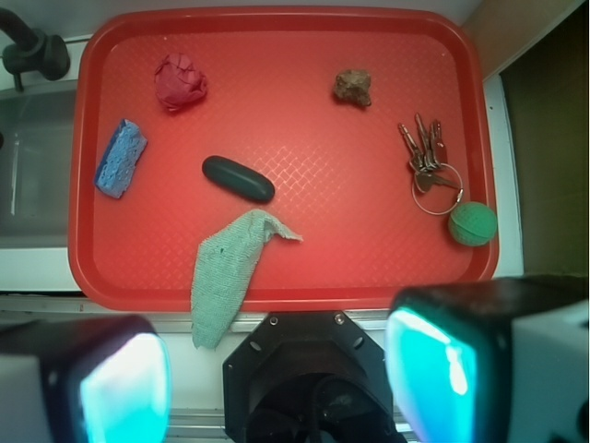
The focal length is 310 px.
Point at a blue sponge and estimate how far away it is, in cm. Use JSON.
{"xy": [121, 157], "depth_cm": 27.0}
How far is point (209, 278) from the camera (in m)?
0.262
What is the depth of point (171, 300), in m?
0.269
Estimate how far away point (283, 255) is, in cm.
28.9
